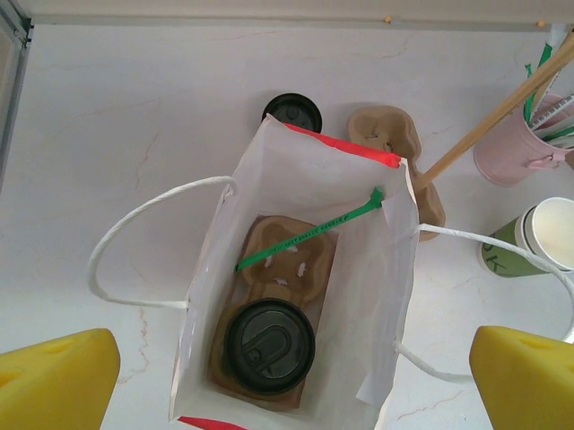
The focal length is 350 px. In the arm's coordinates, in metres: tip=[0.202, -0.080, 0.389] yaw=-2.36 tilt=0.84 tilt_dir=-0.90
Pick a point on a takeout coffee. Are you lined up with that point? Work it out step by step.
Takeout coffee: pixel (269, 347)
Spot straight below the gripper: (260, 354)
Gap right in the picture ≈ 0.008 m
Gap up in the picture ≈ 0.006 m
Picture right, in the arm's axes = (cos(yaw), sin(yaw)) = (cos(-2.36), sin(-2.36)) = (-0.710, -0.704)
Picture up, in the arm's axes = (-sin(yaw), cos(yaw)) = (0.704, -0.710)
Move = gap right × picture right + gap up × picture up = 0.008 × (-0.710, -0.704) + 0.006 × (0.704, -0.710) = (-0.001, -0.010) m
New position = tip + move = (0.202, -0.080) + (-0.001, -0.010) = (0.201, -0.090) m
Length of the move = √((-0.001)² + (-0.010)²) = 0.010 m
Lined up (within 0.02 m)? 0.010 < 0.02, so yes
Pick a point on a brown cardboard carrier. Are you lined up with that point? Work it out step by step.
Brown cardboard carrier: pixel (288, 262)
Spot straight below the gripper: (260, 354)
Gap right in the picture ≈ 0.040 m
Gap up in the picture ≈ 0.120 m
Picture right, in the arm's axes = (cos(yaw), sin(yaw)) = (cos(-2.36), sin(-2.36)) = (-0.710, -0.704)
Picture up, in the arm's axes = (-sin(yaw), cos(yaw)) = (0.704, -0.710)
Move = gap right × picture right + gap up × picture up = 0.040 × (-0.710, -0.704) + 0.120 × (0.704, -0.710) = (0.056, -0.113) m
New position = tip + move = (0.202, -0.080) + (0.056, -0.113) = (0.258, -0.193) m
Length of the move = √(0.056² + (-0.113)²) = 0.126 m
Lined up (within 0.02 m)? 0.126 ≥ 0.02, so no
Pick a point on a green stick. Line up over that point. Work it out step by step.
Green stick: pixel (310, 231)
Spot straight below the gripper: (260, 354)
Gap right in the picture ≈ 0.050 m
Gap up in the picture ≈ 0.120 m
Picture right, in the arm's axes = (cos(yaw), sin(yaw)) = (cos(-2.36), sin(-2.36)) = (-0.710, -0.704)
Picture up, in the arm's axes = (-sin(yaw), cos(yaw)) = (0.704, -0.710)
Move = gap right × picture right + gap up × picture up = 0.050 × (-0.710, -0.704) + 0.120 × (0.704, -0.710) = (0.049, -0.120) m
New position = tip + move = (0.202, -0.080) + (0.049, -0.120) = (0.251, -0.200) m
Length of the move = √(0.049² + (-0.120)²) = 0.130 m
Lined up before moving (within 0.02 m)? 0.130 ≥ 0.02, so no
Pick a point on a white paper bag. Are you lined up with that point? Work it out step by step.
White paper bag: pixel (387, 296)
Spot straight below the gripper: (260, 354)
Gap right in the picture ≈ 0.088 m
Gap up in the picture ≈ 0.039 m
Picture right, in the arm's axes = (cos(yaw), sin(yaw)) = (cos(-2.36), sin(-2.36)) = (-0.710, -0.704)
Picture up, in the arm's axes = (-sin(yaw), cos(yaw)) = (0.704, -0.710)
Move = gap right × picture right + gap up × picture up = 0.088 × (-0.710, -0.704) + 0.039 × (0.704, -0.710) = (-0.035, -0.090) m
New position = tip + move = (0.202, -0.080) + (-0.035, -0.090) = (0.167, -0.170) m
Length of the move = √((-0.035)² + (-0.090)²) = 0.097 m
Lined up (within 0.02 m)? 0.097 ≥ 0.02, so no
